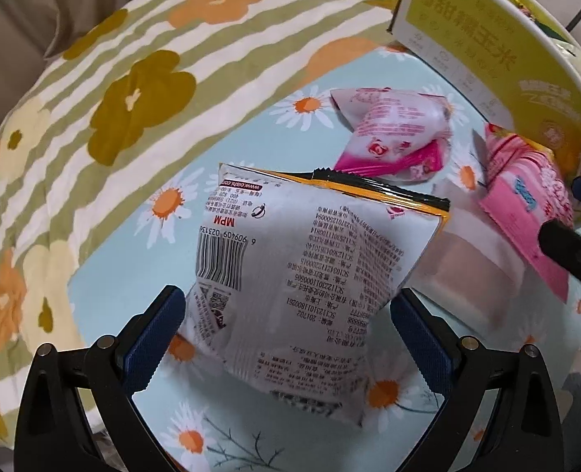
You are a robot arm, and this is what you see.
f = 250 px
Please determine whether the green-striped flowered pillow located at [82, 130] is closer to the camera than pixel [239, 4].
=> Yes
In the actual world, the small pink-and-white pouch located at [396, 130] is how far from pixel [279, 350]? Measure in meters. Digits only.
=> 0.121
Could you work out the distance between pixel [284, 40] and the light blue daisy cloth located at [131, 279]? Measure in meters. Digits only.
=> 0.542
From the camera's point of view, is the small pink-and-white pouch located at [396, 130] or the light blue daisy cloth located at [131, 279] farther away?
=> light blue daisy cloth
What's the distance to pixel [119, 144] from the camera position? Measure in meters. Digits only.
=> 0.359
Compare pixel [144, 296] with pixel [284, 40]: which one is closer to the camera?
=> pixel [144, 296]
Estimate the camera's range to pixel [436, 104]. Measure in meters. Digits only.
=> 0.118
